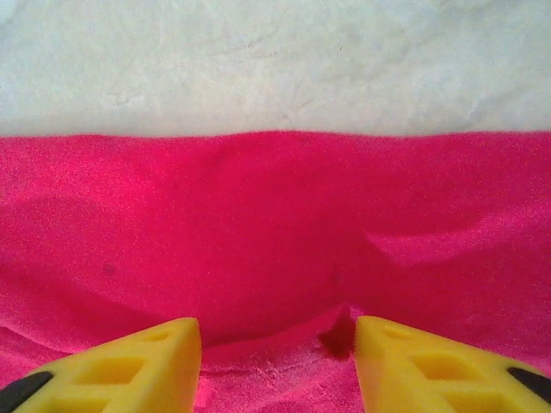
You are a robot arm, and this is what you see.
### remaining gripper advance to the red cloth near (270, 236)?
39 millimeters

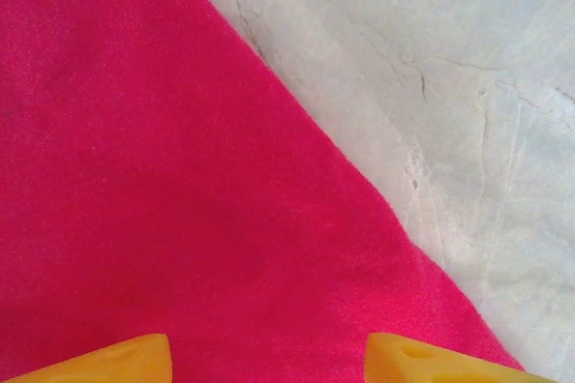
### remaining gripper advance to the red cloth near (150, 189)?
24 millimeters

